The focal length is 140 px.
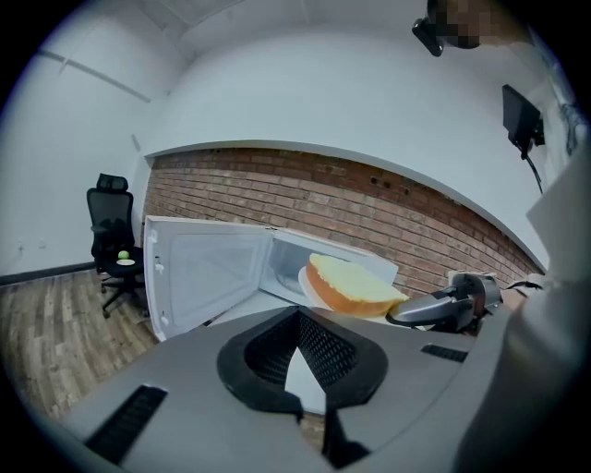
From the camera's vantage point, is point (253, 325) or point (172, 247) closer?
point (253, 325)

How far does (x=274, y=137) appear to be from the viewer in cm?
63.4

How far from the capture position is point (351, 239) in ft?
2.32

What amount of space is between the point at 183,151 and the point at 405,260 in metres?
1.87

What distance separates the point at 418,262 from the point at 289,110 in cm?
110.1

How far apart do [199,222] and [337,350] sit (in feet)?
0.90

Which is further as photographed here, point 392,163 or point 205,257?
point 392,163

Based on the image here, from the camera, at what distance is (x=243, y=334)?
0.07 metres

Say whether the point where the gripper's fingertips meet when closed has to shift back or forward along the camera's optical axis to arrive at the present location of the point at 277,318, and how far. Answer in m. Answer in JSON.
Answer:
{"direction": "back", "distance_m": 0.022}

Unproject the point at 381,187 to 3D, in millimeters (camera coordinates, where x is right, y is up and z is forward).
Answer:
(457, 274, 654)

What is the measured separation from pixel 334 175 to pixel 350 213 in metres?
0.23

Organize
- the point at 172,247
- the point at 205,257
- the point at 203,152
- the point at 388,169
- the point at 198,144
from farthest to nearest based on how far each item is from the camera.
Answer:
the point at 203,152 → the point at 198,144 → the point at 388,169 → the point at 205,257 → the point at 172,247

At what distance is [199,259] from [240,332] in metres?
0.24

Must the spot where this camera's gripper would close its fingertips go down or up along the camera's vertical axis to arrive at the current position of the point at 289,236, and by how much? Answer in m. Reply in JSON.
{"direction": "up", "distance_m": 0.061}

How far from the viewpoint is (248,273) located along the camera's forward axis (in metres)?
0.43

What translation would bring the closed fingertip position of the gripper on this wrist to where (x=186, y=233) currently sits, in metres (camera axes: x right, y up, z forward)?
(-0.195, 0.062, 0.092)

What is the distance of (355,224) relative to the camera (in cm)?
69.8

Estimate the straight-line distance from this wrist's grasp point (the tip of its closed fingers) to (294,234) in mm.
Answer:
370

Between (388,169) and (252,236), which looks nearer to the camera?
(252,236)

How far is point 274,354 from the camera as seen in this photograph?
7.5 cm

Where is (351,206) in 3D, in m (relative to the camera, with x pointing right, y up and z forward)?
(0.292, 0.168, 0.699)

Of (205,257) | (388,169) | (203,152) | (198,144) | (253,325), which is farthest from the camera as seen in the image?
(203,152)

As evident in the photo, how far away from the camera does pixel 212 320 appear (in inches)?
12.12

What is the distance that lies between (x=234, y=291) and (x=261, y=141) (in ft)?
2.47

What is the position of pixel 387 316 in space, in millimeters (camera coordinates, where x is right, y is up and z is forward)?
(106, -91, 134)

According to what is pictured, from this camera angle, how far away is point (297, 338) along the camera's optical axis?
0.10 meters

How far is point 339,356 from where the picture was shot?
0.06 m
